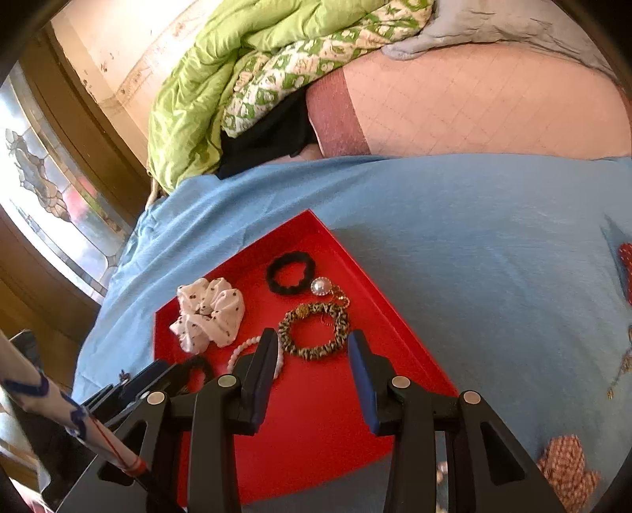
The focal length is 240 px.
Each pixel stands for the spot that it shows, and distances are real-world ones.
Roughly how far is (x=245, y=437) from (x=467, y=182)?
0.368 m

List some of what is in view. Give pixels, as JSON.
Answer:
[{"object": "leopard band", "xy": [316, 336]}]

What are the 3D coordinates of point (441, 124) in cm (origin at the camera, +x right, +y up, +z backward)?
(20.4, 23.2, -28.9)

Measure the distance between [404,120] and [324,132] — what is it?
5.91 inches

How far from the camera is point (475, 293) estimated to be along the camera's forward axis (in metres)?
0.168

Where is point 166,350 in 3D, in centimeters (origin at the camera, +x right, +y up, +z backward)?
(-17.4, -9.3, -24.2)

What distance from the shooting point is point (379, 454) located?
0.126m

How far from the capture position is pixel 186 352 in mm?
246

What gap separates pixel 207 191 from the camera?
0.464m

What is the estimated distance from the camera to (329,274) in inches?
9.48

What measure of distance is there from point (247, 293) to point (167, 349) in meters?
0.125

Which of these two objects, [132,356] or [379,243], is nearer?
[379,243]

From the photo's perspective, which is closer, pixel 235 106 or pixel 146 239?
pixel 235 106

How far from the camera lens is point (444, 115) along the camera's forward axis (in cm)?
27.6

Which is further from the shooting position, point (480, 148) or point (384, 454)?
point (480, 148)

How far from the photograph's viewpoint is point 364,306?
0.204m

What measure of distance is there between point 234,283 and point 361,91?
352 mm

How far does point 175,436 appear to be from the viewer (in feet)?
0.197
